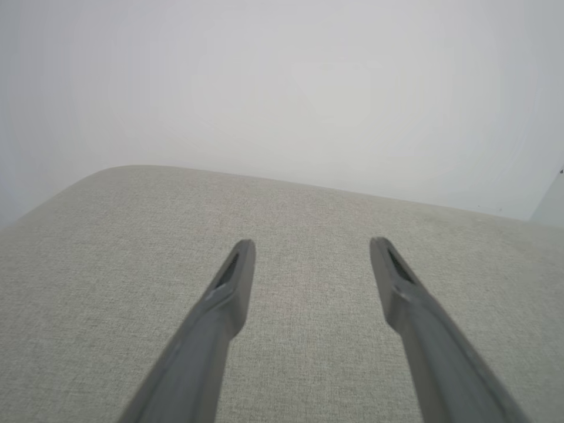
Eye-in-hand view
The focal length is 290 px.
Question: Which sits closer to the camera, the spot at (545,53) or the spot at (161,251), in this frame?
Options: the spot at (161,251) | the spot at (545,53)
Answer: the spot at (161,251)

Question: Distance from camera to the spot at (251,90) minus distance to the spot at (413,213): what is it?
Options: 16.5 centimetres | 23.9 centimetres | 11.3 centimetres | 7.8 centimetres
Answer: 16.5 centimetres

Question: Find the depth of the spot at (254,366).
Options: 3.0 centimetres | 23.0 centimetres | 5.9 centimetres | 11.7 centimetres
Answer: 23.0 centimetres

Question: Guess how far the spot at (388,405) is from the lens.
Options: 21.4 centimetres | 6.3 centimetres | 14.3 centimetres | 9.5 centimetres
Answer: 21.4 centimetres

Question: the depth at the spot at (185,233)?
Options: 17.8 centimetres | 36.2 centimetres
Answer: 36.2 centimetres

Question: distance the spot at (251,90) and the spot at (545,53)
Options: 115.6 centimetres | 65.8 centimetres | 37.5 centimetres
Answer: 65.8 centimetres

